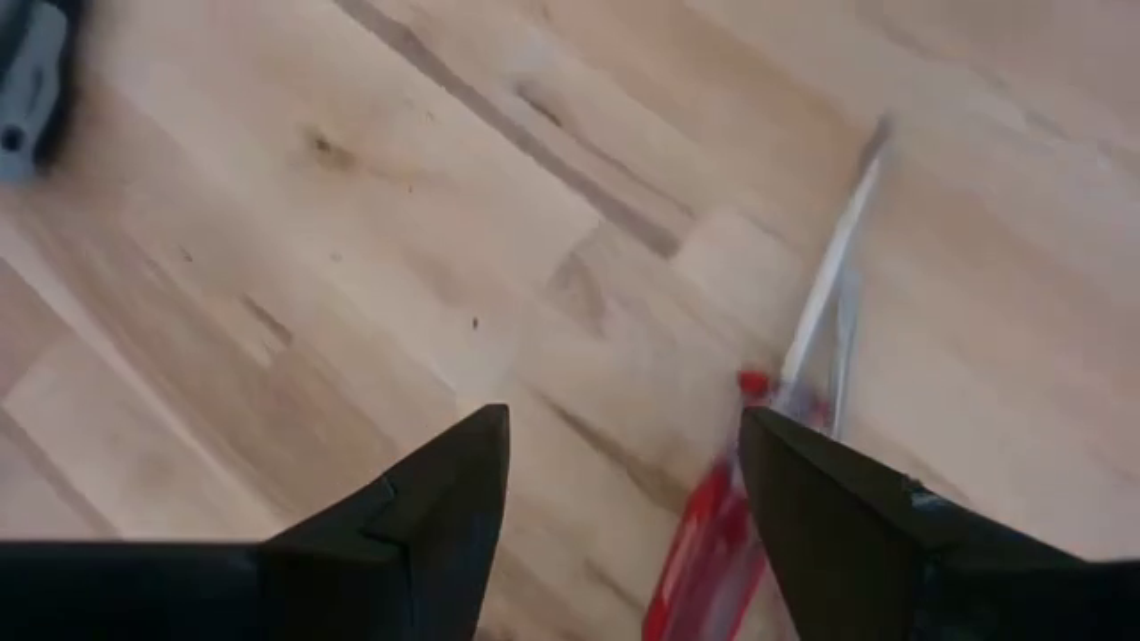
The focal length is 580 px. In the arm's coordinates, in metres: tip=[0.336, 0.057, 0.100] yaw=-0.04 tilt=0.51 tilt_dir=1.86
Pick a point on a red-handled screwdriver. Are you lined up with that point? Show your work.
Red-handled screwdriver: pixel (706, 549)
Going straight down, the gripper lands at: (651, 407)
Error right in the image ≈ 0.018 m
Error up in the image ≈ -0.049 m
Image right, in the arm's axes = (cos(yaw), sin(yaw)) = (cos(-0.04), sin(-0.04)) = (0.999, -0.040)
Image up, in the arm's axes = (-sin(yaw), cos(yaw)) = (0.040, 0.999)
Move = error right × image right + error up × image up = 0.018 × (0.999, -0.040) + (-0.049) × (0.040, 0.999) = (0.016, -0.050) m
Target = tip + move = (0.336, 0.057) + (0.016, -0.050) = (0.352, 0.007) m
Length of the move = √(0.016² + (-0.050)²) = 0.052 m
Lined up (within 0.02 m)? 0.052 ≥ 0.02, so no
